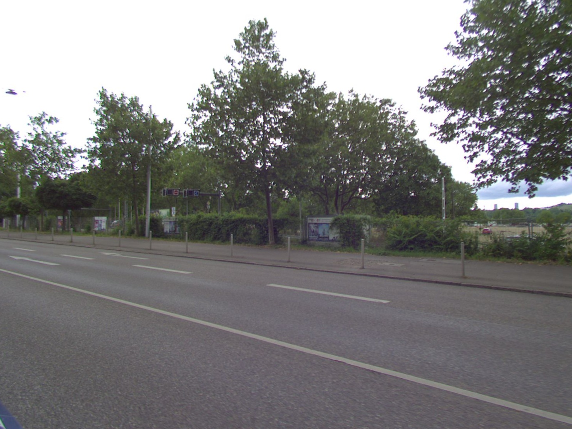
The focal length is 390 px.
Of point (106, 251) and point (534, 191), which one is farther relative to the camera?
point (106, 251)

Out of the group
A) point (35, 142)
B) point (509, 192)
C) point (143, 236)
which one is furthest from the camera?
point (35, 142)

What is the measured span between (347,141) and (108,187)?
66.2ft

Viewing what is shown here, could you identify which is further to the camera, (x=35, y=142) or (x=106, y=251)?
(x=35, y=142)

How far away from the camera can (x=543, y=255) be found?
12987 millimetres

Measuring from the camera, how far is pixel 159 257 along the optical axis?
55.6 ft

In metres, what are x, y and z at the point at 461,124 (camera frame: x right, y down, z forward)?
(6.91, -3.45, 14.99)

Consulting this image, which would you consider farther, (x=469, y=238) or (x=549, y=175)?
(x=469, y=238)

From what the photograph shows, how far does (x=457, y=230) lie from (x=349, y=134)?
2471 cm

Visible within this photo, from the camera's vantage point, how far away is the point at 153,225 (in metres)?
27.8

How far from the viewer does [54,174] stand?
4106 cm

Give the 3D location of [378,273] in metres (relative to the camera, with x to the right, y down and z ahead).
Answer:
(2.70, 1.68, 11.28)

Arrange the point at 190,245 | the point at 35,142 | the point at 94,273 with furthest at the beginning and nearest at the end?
1. the point at 35,142
2. the point at 190,245
3. the point at 94,273

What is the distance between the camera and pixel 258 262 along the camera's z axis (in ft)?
47.2

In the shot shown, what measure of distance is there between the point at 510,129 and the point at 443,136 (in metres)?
2.24

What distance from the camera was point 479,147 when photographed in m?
13.9

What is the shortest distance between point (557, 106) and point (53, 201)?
3638 centimetres

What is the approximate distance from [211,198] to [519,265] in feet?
159

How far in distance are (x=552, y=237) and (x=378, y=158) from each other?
836 inches

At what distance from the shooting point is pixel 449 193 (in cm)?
3193

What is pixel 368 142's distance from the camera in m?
36.7

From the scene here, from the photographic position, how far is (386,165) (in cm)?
3393

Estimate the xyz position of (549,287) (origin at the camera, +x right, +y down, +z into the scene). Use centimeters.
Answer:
(602, 162, 875)
